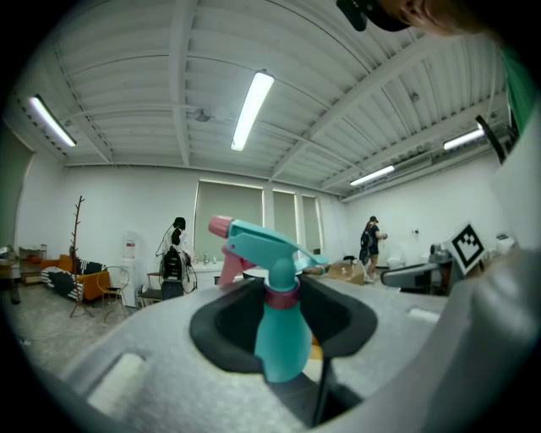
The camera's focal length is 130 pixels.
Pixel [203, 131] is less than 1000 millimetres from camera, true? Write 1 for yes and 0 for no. 0
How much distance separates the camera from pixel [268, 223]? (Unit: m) 2.937
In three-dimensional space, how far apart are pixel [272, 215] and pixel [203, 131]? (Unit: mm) 2199
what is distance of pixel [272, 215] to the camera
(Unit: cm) 304.0
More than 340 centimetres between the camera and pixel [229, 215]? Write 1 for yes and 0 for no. 0
